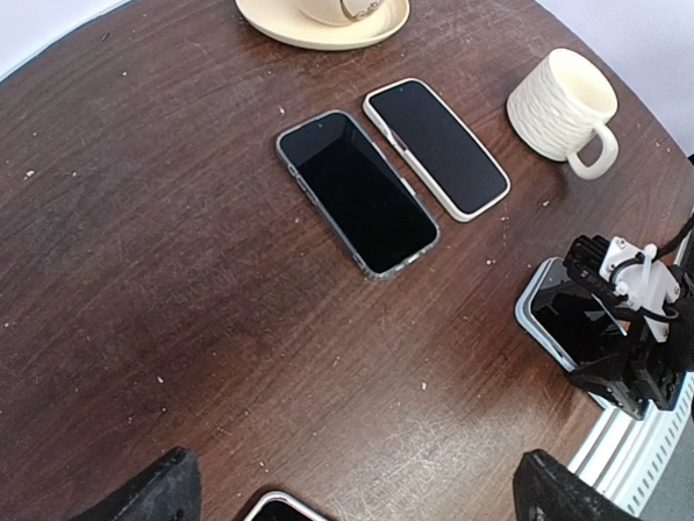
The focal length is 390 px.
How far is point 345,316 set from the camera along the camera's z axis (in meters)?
0.29

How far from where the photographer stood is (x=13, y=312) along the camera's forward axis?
0.24 meters

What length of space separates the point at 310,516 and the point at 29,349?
252mm

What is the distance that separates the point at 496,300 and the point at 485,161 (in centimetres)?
13.2

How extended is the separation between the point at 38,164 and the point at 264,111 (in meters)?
0.23

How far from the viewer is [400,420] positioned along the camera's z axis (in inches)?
10.65

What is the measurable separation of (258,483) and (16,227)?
29.9 cm

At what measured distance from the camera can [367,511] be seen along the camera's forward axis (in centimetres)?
24.4

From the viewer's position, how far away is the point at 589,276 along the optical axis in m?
0.23

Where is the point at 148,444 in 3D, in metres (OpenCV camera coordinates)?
(-0.143, 0.130, 0.234)

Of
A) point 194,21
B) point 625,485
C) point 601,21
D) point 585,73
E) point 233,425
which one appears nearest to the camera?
point 233,425

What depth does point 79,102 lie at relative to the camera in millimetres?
312

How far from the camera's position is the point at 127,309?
0.861 ft

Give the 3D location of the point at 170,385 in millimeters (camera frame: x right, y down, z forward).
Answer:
(-127, 88, 251)

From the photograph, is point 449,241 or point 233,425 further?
point 449,241

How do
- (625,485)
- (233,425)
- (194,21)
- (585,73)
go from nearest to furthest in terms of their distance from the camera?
1. (233,425)
2. (625,485)
3. (585,73)
4. (194,21)

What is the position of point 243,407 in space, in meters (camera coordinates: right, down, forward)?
(-0.073, 0.103, 0.255)

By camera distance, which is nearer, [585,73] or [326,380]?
[326,380]

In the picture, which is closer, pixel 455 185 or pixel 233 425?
pixel 233 425

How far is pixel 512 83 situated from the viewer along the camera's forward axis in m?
0.41

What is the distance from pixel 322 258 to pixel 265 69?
208mm

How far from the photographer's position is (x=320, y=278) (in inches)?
11.64

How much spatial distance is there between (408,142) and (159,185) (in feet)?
0.72
